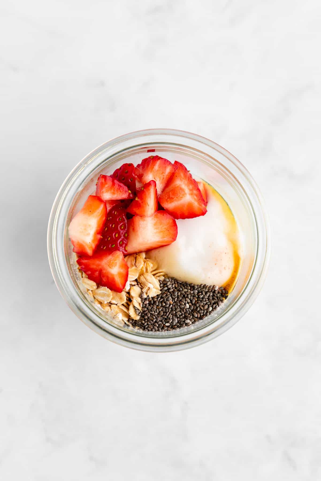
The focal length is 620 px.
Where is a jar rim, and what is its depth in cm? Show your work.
Position in the image: (64, 272)
Opposite edges: (74, 169), (239, 317)
Apparent size = √((239 − 74)² + (317 − 169)²) = 222 px
Real size ≈ 11.1 cm
Distance = focal length × real size / apparent size = 620 × 11.1 / 222 = 31.0 cm
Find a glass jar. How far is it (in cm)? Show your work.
Position in the image: (201, 167)
Opposite edges: (49, 259), (263, 208)
Apparent size = √((263 − 49)² + (259 − 208)²) = 220 px
Real size ≈ 11.0 cm
Distance = focal length × real size / apparent size = 620 × 11.0 / 220 = 31.0 cm
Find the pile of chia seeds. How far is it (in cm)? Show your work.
Position in the image: (179, 305)
Opposite edges: (131, 321), (225, 290)
Apparent size = √((225 − 131)² + (321 − 290)²) = 99 px
Real size ≈ 5.0 cm
Distance = focal length × real size / apparent size = 620 × 5.0 / 99 = 31.3 cm
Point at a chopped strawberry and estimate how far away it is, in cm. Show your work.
Position in the image: (88, 226)
Opposite edges: (79, 255), (96, 197)
Apparent size = √((96 − 79)² + (255 − 197)²) = 60 px
Real size ≈ 2.9 cm
Distance = focal length × real size / apparent size = 620 × 2.9 / 60 = 30.0 cm
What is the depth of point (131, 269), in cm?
31.2
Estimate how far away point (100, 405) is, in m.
0.338
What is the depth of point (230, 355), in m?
0.340
